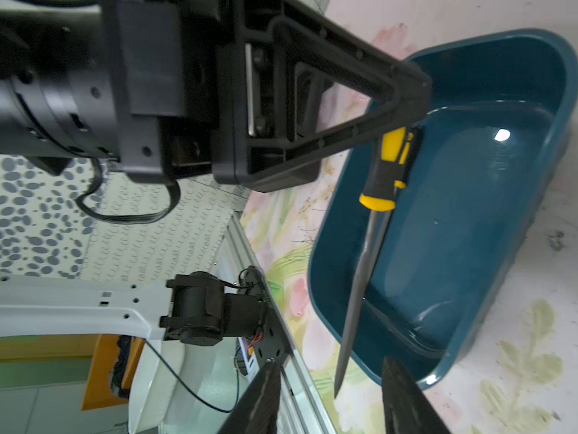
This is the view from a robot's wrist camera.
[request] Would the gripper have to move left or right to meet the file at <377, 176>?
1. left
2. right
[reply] 2
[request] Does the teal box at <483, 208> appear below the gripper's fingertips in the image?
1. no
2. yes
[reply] 1
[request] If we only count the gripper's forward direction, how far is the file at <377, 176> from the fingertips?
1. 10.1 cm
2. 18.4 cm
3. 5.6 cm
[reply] 3
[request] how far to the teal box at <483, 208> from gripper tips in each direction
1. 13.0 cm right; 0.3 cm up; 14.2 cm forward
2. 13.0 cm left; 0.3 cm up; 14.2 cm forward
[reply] 1
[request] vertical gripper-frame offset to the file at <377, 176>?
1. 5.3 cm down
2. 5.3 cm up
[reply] 2
